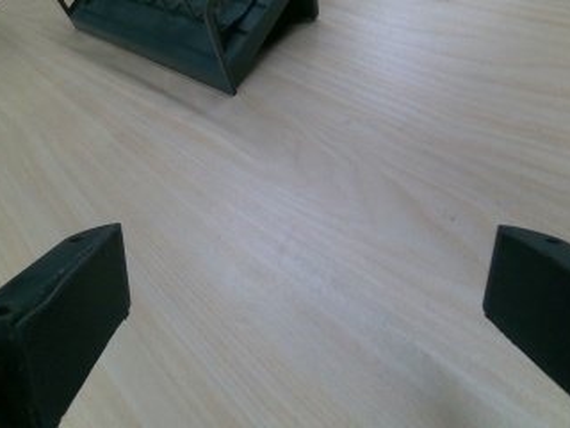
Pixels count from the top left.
**From the camera's point of view, which is nearer: the spot at pixel 303,24 or the spot at pixel 15,61?**
spot at pixel 303,24

**i need the depth for the spot at pixel 40,241
[cm]**
21.4

**Can you see whether the spot at pixel 239,395 or the spot at pixel 52,59 is farther from the camera?**
spot at pixel 52,59

**Judging from the image, how far is the spot at pixel 15,61 from the spot at pixel 303,24? [cm]**
27.8

**Let me know the depth of the spot at pixel 456,382. [cm]**
13.6

**From the camera, how far is the spot at pixel 497,147? [cm]**
18.9

**If you measured straight from the spot at pixel 52,59 to the spot at pixel 456,382 with a ruler, what would you get? [cm]**
39.1

